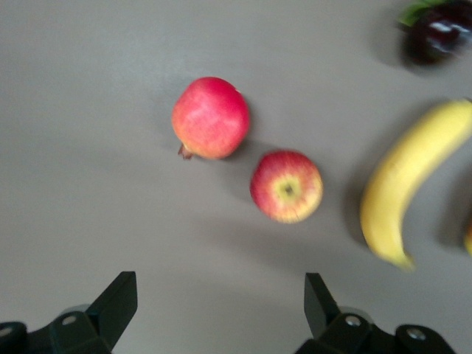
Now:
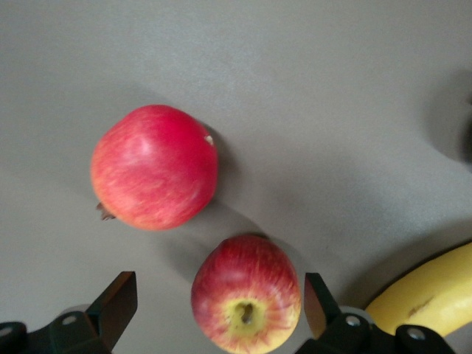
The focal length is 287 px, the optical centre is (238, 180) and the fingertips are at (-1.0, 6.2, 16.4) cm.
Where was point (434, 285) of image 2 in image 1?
[403, 149]
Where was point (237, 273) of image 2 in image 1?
[277, 164]
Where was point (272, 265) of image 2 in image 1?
[297, 157]
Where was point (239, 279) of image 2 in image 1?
[280, 167]
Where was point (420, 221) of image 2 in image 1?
[387, 114]
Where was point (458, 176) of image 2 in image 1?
[404, 77]
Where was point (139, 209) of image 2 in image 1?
[209, 139]
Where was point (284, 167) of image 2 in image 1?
[287, 103]
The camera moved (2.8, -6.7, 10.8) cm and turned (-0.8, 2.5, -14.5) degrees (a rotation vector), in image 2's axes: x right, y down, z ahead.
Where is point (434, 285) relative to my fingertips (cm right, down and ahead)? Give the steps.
In image 1: (403, 149)
Lens distortion: small
With the camera's turn undone = (403, 149) rotated by (0.8, -2.5, 14.5) degrees = (390, 186)
Parallax in y = 186 - 285 = -99 px
Pixels from centre = 186 - 180 = 6 px
Depth = (focal length * move down - pixels from centre * move ahead) / parallax = (287 * (-6.7) - 6 * 10.8) / (-99) = (-1922.9 - 64.8) / (-99) = -1987.7 / (-99) = 20.1 cm
Right of the camera ~ 14.0 cm
Down from the camera ~ 7.4 cm
Offset = (right, down, depth) - fingertips = (14.0, 7.4, 20.1) - (-1.0, 6.2, 16.4) = (15.0, 1.2, 3.7) cm
Would the fingertips close on that exact spot? no
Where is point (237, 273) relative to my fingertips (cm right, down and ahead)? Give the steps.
In image 1: (277, 164)
Lens distortion: small
With the camera's turn undone = (277, 164) rotated by (0.8, -2.5, 14.5) degrees = (268, 169)
Parallax in y = 169 - 273 = -104 px
Pixels from centre = 169 - 180 = -11 px
Depth = (focal length * move down - pixels from centre * move ahead) / parallax = (287 * (-6.7) - (-11) * 10.8) / (-104) = (-1922.9 - (-118.8)) / (-104) = -1804.1 / (-104) = 17.3 cm
Right of the camera = (x - centre x) * depth / focal length = (237 - 238) * 17.3 / 287 = -0.1 cm
Down from the camera = (y - centre y) * depth / focal length = (273 - 180) * 17.3 / 287 = 5.6 cm
Offset = (right, down, depth) - fingertips = (-0.1, 5.6, 17.3) - (-1.0, 6.2, 16.4) = (0.9, -0.6, 0.9) cm
Would the fingertips close on that exact spot? maybe
